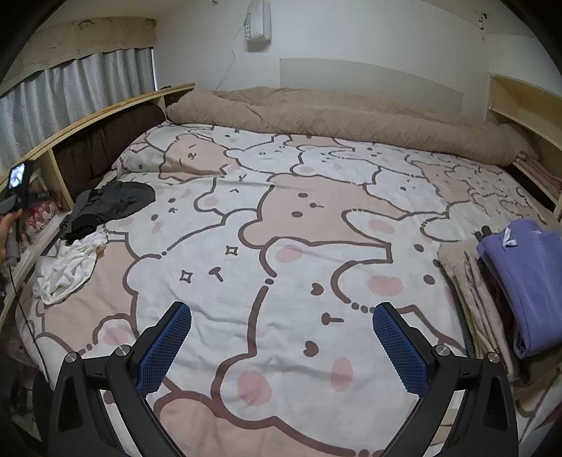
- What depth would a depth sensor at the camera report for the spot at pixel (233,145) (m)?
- about 0.810 metres
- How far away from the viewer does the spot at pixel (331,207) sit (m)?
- about 0.477 metres
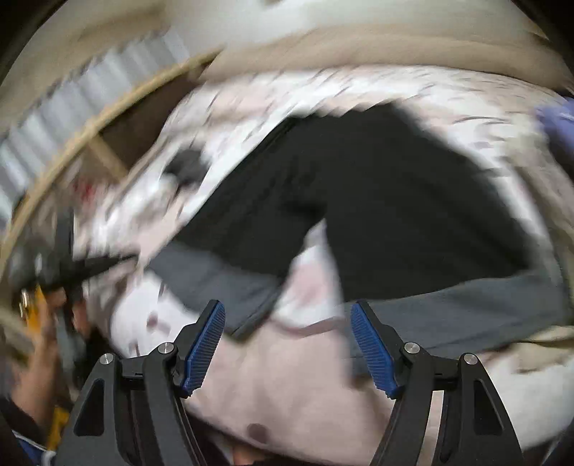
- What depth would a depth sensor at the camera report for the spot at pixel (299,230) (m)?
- about 0.261 metres
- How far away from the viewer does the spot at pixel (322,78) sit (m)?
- about 0.696 metres
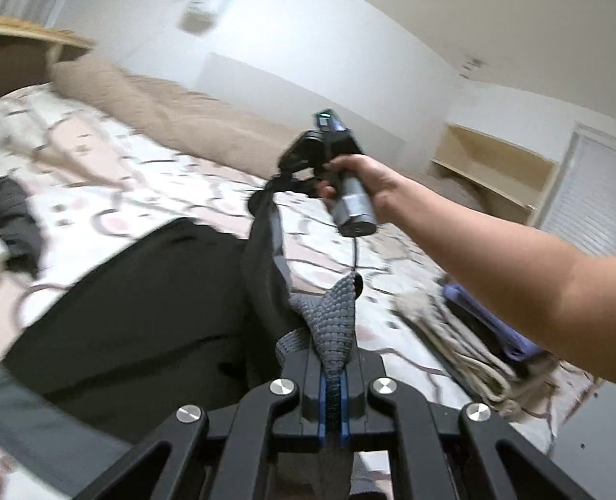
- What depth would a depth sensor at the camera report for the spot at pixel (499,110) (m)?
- about 1.241 metres
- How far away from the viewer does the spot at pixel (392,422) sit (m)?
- about 0.066 metres
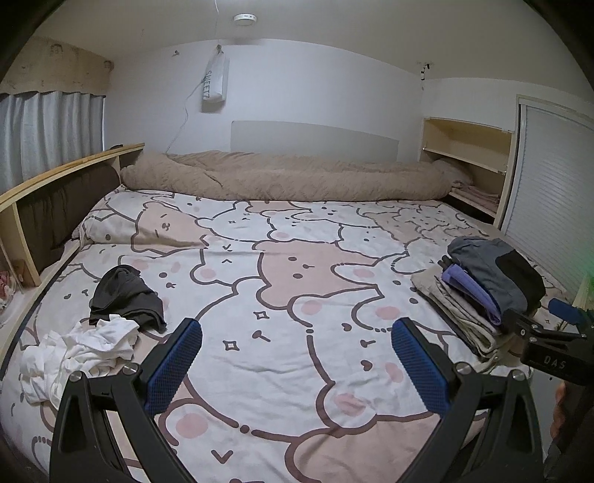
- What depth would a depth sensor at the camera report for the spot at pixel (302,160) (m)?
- about 1.172 metres
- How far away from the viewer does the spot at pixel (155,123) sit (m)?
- about 0.980 metres
